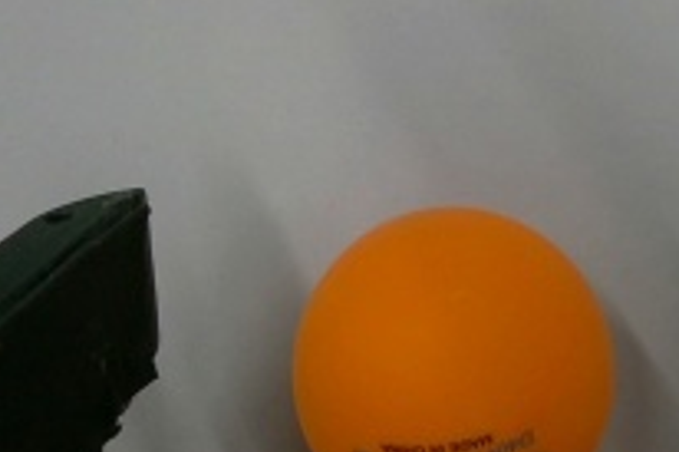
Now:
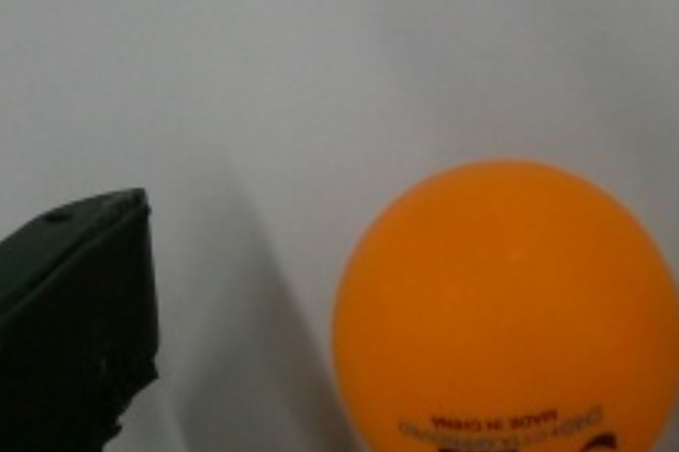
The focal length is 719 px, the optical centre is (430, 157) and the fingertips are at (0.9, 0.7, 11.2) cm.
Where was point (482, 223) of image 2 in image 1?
[428, 265]
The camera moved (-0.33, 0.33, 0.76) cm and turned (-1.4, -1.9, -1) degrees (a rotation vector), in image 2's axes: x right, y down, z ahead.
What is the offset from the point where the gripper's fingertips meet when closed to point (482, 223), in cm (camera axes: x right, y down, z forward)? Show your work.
Match in image 1: (428, 265)
Lens distortion: small
Corrected for the turn = (428, 265) rotated by (1.4, 1.9, 1) degrees = (450, 247)
Disparity in x = 450 - 482 = -32 px
Pixels from centre = 450 - 430 = 20 px
Depth = (focal length * move right - pixels from centre * move ahead) / disparity = (719 * (-0.33) - 20 * 0.76) / (-32) = (-237.27 - 15.2) / (-32) = -252.47 / (-32) = 7.9 cm
Right of the camera = (x - centre x) * depth / focal length = (482 - 430) * 7.9 / 719 = 0.6 cm
Down from the camera = (y - centre y) * depth / focal length = (223 - 157) * 7.9 / 719 = 0.7 cm
From the fingertips = (right, down, depth) - fingertips = (0.6, 0.7, 7.9) - (0.9, 0.7, 11.2) = (-0.3, 0.0, -3.3) cm
Between the fingers? maybe
